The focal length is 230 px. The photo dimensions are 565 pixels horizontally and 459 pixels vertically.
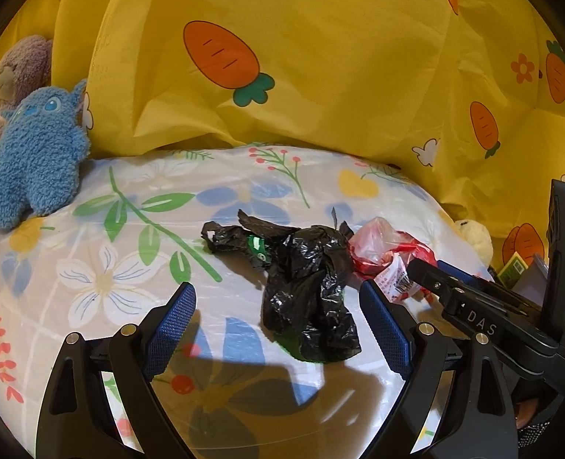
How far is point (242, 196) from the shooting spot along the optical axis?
247 millimetres

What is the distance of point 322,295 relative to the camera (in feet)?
0.425

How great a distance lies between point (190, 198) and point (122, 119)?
136mm

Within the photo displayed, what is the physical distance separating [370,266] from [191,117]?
28.8 centimetres

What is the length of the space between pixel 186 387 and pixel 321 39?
0.378 meters

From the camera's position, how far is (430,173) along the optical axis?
34.5 cm

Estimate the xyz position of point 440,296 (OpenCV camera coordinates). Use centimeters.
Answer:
(10.7, 4.6, 11.9)

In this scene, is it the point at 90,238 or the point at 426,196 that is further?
the point at 426,196

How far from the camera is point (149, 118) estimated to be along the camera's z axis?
0.214 meters

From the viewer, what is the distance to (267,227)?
0.153 m

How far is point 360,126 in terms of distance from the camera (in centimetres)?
29.6

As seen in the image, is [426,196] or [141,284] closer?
[141,284]

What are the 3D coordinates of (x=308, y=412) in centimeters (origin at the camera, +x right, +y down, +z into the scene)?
(1.6, 11.2, 10.3)

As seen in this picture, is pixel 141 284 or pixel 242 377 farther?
pixel 141 284

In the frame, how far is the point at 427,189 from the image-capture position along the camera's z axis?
15.34 inches

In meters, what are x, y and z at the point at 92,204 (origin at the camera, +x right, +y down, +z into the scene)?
(-0.212, -0.027, 0.183)

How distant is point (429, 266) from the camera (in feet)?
0.459

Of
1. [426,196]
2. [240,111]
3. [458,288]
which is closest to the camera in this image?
[458,288]

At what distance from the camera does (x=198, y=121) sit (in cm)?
27.5

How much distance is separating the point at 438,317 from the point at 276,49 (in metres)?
0.384

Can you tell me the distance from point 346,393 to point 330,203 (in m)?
0.211

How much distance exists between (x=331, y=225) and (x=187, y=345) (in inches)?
7.27

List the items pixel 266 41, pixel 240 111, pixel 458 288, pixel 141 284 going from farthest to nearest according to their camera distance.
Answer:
pixel 240 111, pixel 266 41, pixel 141 284, pixel 458 288
